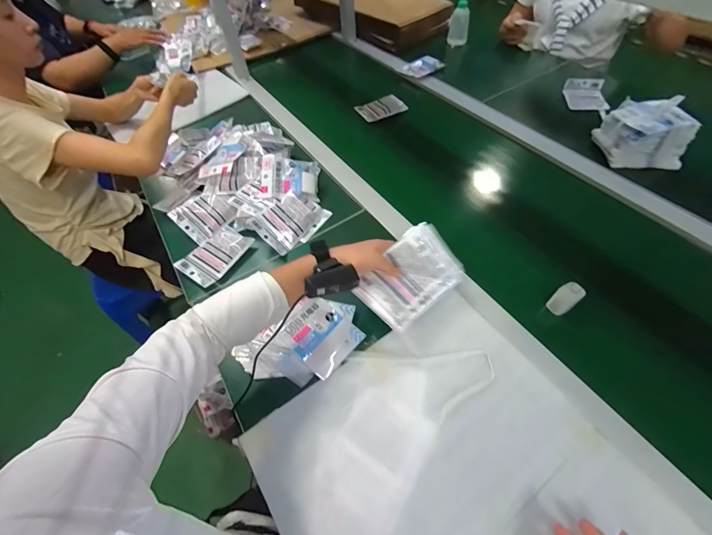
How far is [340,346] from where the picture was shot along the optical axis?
507 millimetres

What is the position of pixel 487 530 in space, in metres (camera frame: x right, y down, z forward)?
(0.157, 0.313, 0.378)

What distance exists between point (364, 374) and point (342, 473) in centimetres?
13.1

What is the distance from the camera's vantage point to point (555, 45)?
1104 mm

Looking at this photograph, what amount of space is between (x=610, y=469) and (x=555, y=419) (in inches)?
2.88

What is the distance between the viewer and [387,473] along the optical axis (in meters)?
0.420

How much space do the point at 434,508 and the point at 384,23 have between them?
52.76 inches

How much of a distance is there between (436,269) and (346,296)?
0.539ft

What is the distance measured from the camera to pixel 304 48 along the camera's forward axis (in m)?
1.234

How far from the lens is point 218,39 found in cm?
118.1

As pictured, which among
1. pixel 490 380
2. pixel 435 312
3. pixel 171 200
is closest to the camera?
pixel 490 380

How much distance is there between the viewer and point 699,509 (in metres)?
0.354

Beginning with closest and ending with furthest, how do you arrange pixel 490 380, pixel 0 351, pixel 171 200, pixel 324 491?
1. pixel 324 491
2. pixel 490 380
3. pixel 171 200
4. pixel 0 351

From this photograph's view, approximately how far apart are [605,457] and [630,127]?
0.662 meters

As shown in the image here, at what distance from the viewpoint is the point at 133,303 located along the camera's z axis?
3.115ft

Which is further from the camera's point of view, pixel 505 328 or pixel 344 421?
pixel 505 328

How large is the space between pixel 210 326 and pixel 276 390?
0.551 ft

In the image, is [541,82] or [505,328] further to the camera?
[541,82]

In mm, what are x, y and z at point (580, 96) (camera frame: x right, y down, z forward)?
(623, -475, 880)

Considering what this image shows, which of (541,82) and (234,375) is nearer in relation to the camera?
(234,375)

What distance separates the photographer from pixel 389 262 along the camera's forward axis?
505mm

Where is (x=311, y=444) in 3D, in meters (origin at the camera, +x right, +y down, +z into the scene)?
(-0.062, 0.246, 0.442)

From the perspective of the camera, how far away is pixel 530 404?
0.450 metres
